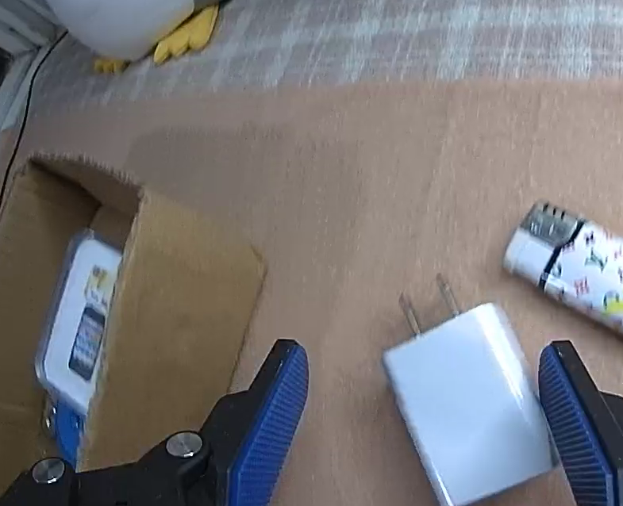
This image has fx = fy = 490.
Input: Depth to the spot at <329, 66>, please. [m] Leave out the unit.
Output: 0.214
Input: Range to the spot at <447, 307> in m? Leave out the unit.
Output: 0.148
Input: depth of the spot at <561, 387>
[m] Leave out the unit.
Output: 0.090
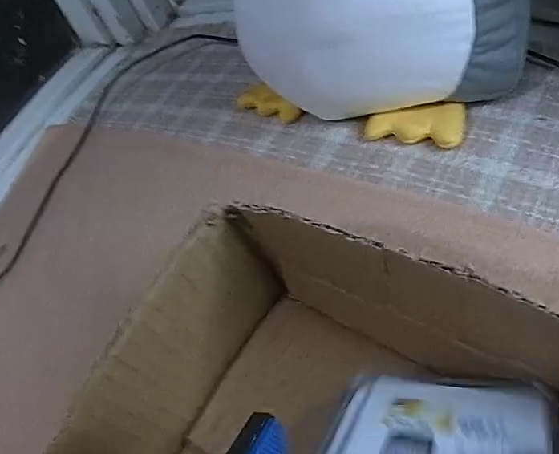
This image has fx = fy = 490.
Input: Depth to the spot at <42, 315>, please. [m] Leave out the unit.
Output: 0.310
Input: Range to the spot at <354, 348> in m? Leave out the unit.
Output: 0.195
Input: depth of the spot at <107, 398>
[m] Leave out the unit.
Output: 0.174
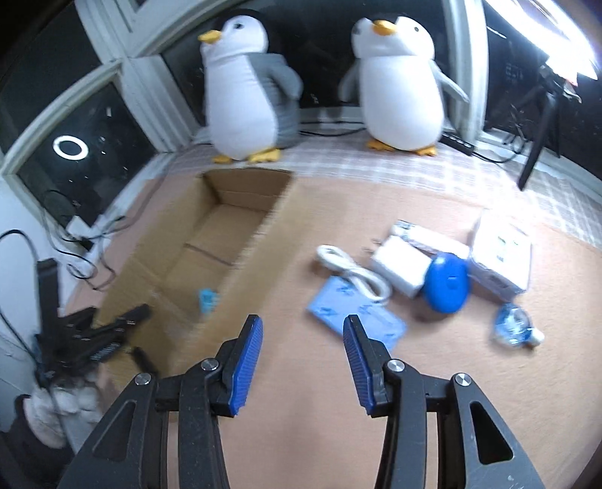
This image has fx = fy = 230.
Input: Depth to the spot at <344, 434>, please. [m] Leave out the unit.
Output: 0.139
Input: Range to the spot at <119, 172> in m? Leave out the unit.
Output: 0.467
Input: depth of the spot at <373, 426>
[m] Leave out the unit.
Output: 0.137
